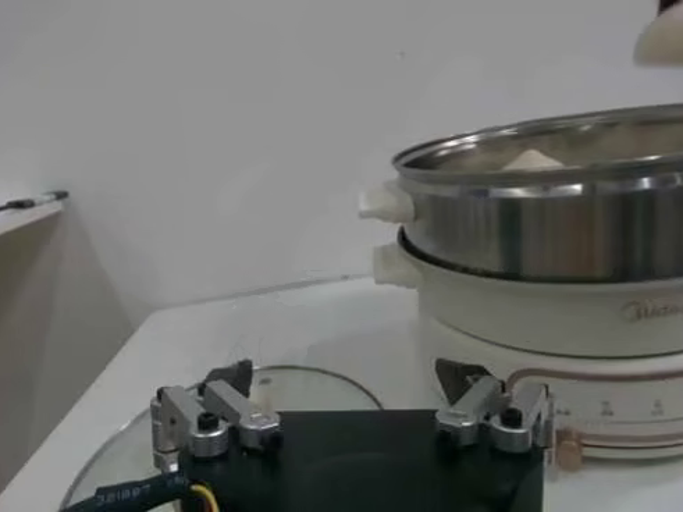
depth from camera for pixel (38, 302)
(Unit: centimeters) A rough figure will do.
Approximately 75 cm
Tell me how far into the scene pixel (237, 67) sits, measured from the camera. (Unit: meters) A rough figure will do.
Approximately 0.65 m
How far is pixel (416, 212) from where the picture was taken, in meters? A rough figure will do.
Approximately 0.37 m
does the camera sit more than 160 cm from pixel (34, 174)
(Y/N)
N
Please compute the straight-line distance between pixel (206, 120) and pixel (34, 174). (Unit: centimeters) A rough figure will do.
Approximately 29 cm
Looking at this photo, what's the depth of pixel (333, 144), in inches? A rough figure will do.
Approximately 27 in
